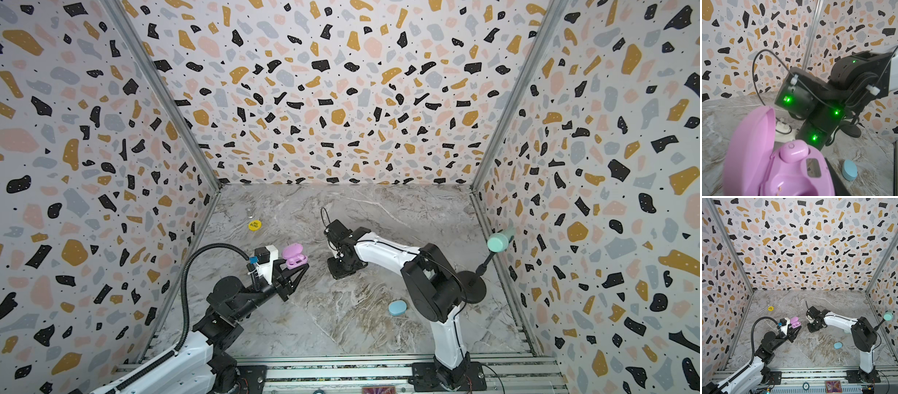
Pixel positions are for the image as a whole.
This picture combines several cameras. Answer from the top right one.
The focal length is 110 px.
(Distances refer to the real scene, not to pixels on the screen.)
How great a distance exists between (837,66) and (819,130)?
10.9 centimetres

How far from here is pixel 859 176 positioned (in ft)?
1.167

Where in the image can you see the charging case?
(777, 171)

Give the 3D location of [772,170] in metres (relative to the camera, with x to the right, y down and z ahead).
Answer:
(-0.017, 0.041, 0.064)

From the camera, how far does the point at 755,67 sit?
0.621m

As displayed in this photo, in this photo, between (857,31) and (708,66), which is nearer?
(708,66)

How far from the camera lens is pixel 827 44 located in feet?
2.614

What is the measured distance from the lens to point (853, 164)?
35.8 centimetres

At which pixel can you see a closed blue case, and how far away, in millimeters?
(849, 169), 338 millimeters

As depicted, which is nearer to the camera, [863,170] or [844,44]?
[863,170]

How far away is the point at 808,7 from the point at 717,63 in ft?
2.054

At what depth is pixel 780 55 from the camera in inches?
28.15

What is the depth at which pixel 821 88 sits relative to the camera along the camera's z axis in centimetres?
17.1

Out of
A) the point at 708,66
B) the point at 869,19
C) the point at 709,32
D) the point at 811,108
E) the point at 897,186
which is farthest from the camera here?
the point at 869,19

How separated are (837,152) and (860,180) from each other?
0.103 m

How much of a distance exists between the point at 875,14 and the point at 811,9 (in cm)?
37.5

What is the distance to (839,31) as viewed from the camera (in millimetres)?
735

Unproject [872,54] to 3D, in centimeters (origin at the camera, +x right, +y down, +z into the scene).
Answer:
(11.3, -6.4, 17.8)

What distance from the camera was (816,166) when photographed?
2.68 inches
